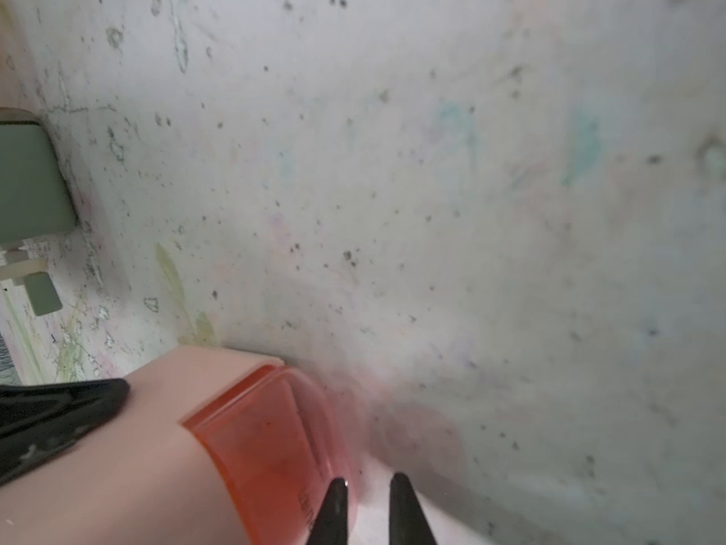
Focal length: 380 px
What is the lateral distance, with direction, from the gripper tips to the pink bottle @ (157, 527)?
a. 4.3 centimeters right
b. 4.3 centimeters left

b.

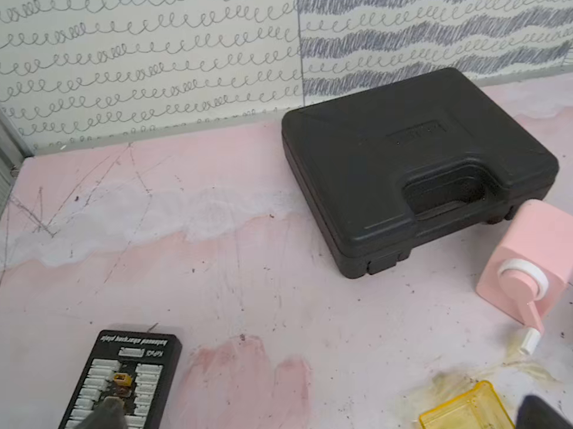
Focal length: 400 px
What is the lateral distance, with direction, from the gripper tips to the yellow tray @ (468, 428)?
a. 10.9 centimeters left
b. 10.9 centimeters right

b.

